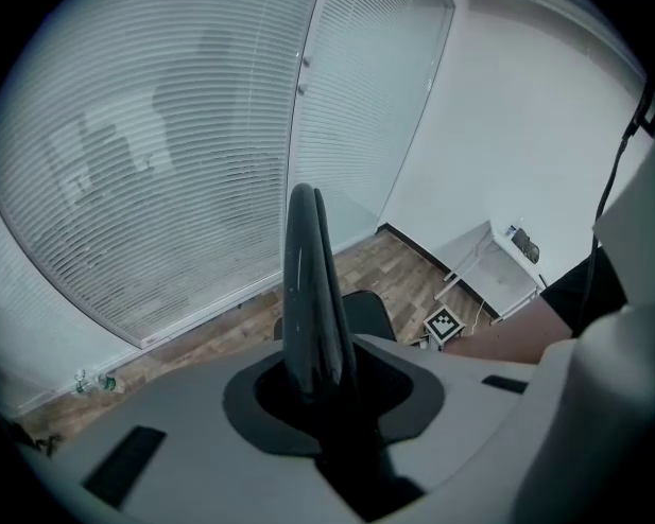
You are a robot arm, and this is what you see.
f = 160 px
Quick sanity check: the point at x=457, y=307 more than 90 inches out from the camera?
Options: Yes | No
No
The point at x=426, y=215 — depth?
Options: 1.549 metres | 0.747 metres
1.549 metres
